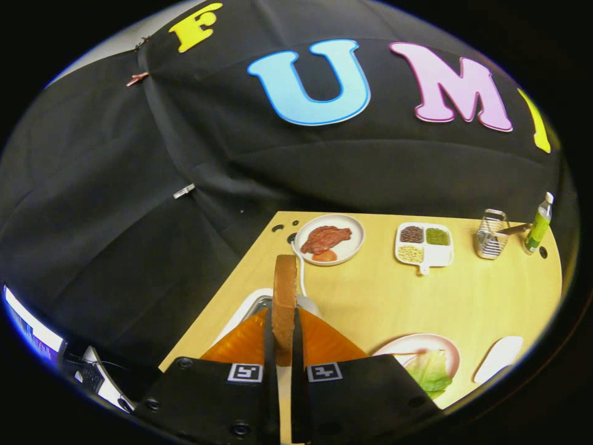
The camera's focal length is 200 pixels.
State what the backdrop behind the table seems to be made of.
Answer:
Fabric
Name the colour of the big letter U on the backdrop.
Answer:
Light blue
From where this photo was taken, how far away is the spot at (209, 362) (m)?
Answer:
0.061
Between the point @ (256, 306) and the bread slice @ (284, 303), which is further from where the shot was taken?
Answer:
point @ (256, 306)
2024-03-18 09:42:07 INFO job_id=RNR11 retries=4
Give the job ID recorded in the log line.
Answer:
RNR11
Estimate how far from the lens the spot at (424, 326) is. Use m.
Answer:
0.300
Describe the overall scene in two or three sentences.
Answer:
A gripper holds a slice of something that looks like bread above a table set with food. On the table are plates, a divided dish, a bottle and a few other items. Dark fabric hangs behind it, decorated with large letters.
